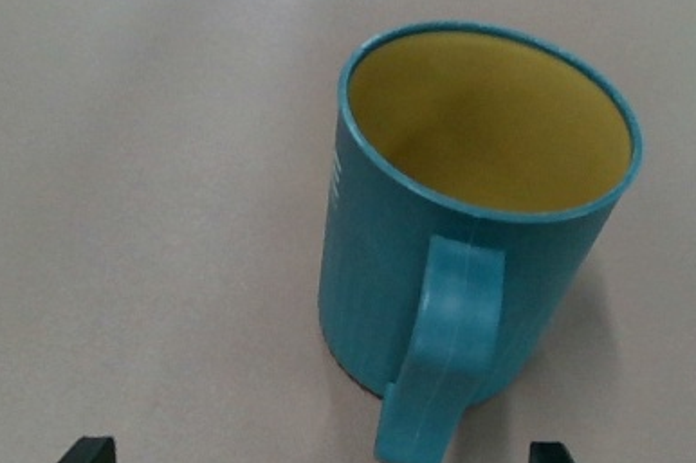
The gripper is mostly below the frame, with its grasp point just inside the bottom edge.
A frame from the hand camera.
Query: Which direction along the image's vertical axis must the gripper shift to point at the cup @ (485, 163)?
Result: up
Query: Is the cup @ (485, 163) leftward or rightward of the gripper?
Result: right
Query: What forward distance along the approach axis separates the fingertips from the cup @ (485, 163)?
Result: 7.5 cm
